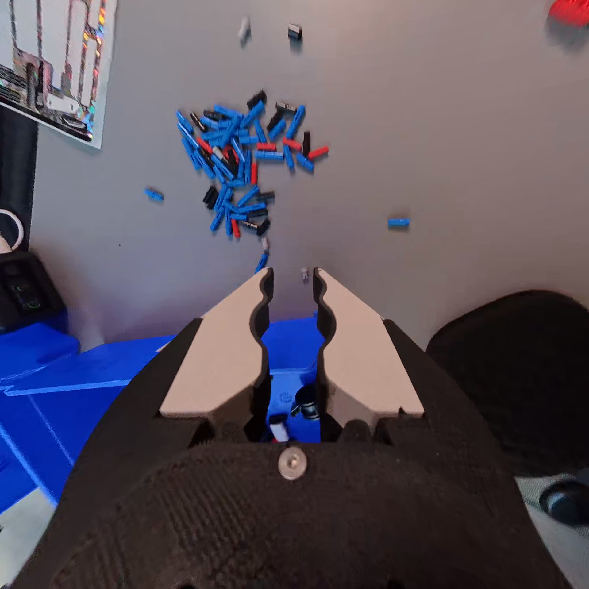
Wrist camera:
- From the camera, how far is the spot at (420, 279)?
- Its depth is about 21.2 cm.
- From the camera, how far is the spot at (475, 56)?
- Its depth is about 16.1 cm.
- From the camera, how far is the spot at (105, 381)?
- Its depth is about 17.3 cm.
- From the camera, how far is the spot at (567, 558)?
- Its depth is about 109.3 cm.
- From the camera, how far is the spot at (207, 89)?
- Its depth is about 19.3 cm.
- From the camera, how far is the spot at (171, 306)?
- Its depth is about 26.4 cm.
